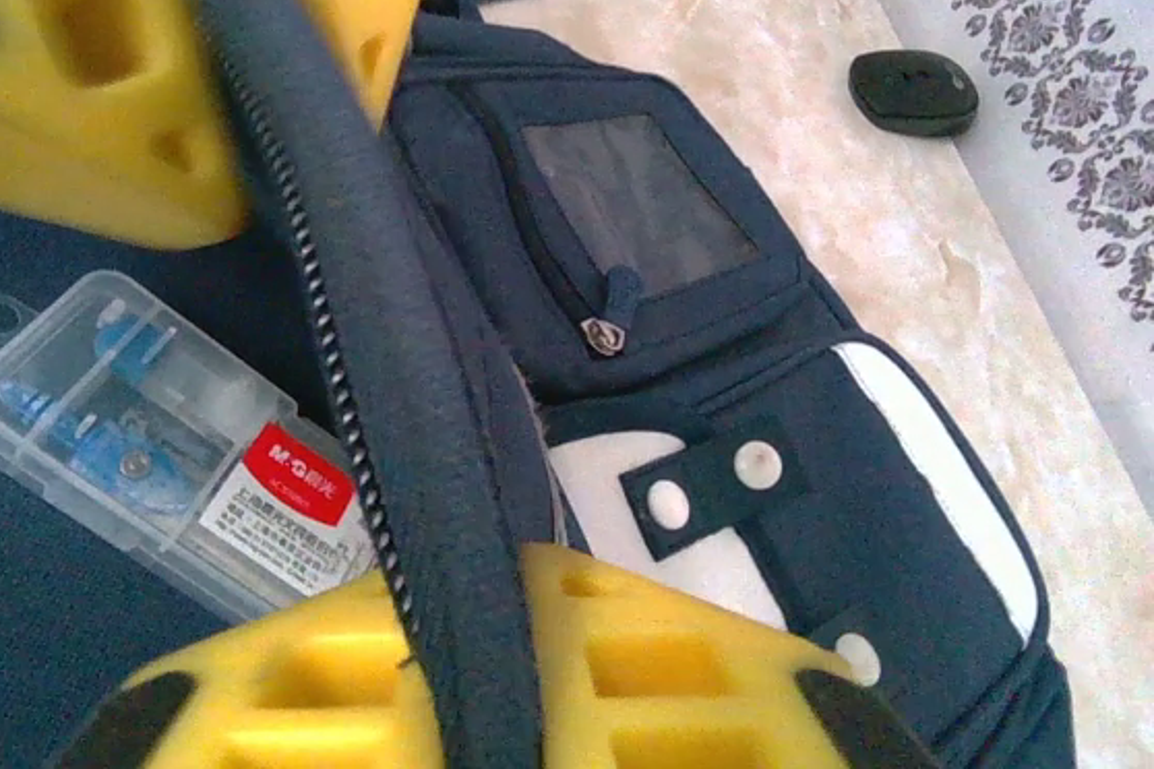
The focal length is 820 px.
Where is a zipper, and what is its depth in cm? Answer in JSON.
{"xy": [251, 106], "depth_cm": 7.6}
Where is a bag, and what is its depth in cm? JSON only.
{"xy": [755, 457], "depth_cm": 27.6}
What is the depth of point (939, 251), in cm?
47.4
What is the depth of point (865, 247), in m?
0.45
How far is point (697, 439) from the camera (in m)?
0.28
